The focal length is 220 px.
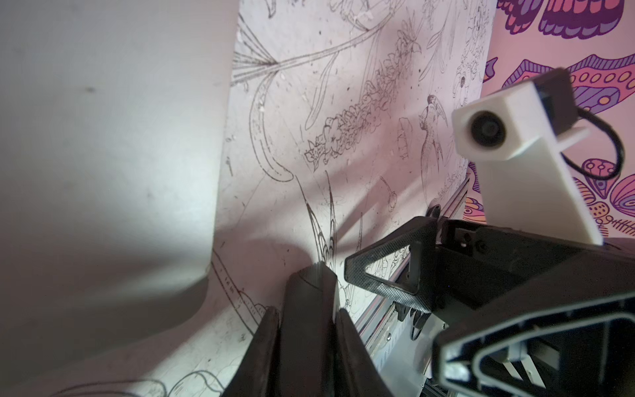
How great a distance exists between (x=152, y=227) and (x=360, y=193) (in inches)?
5.29

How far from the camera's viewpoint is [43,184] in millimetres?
52

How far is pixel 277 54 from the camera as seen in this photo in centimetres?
9.4

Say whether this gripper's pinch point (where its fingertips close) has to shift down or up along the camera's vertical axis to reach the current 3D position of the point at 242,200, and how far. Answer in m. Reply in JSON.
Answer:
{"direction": "up", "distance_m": 0.048}

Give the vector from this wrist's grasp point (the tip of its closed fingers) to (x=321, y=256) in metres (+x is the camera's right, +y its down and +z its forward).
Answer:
(0.010, -0.012, 0.054)

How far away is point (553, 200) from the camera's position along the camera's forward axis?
12.0 cm

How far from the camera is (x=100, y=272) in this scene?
65 millimetres

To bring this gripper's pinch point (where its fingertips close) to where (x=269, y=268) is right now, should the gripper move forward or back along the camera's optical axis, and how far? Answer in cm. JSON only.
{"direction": "forward", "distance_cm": 2.1}

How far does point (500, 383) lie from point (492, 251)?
7.9 centimetres

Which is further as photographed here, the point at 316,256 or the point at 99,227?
the point at 316,256

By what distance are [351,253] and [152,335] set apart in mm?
136

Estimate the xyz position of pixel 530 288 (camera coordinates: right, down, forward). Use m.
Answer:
(0.091, 0.036, 0.091)

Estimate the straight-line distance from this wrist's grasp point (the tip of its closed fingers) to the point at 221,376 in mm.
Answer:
54

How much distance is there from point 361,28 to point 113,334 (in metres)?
0.17

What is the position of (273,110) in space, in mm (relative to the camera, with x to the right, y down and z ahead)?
(-15, -35, 98)

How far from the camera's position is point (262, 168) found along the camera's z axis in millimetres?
100

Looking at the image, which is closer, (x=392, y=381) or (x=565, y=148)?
(x=565, y=148)

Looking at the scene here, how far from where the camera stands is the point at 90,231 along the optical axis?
0.199ft

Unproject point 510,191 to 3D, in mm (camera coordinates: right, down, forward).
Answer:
(125, -2, 137)

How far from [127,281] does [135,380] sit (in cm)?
3.8

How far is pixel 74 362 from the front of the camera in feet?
0.21

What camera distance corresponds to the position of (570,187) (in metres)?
0.11

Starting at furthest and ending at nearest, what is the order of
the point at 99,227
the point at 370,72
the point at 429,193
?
the point at 429,193, the point at 370,72, the point at 99,227

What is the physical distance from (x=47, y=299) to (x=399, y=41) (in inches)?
8.80

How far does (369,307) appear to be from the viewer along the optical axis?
23.3 cm

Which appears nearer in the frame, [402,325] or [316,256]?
[316,256]

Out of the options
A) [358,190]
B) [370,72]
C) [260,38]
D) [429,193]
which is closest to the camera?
[260,38]
